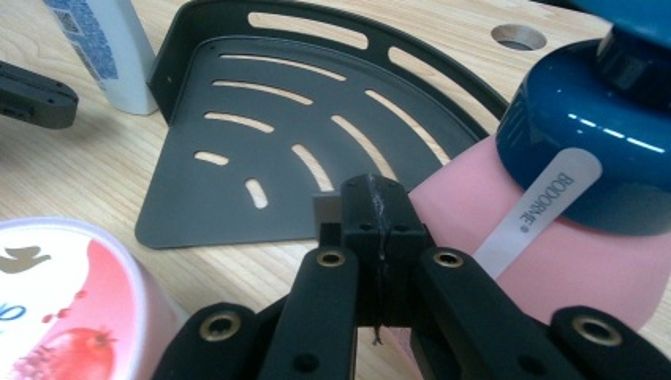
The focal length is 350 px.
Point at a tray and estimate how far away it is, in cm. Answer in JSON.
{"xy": [290, 105], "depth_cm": 26.1}
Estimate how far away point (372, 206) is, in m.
0.092
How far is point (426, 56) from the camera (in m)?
0.244
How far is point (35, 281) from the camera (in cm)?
10.2
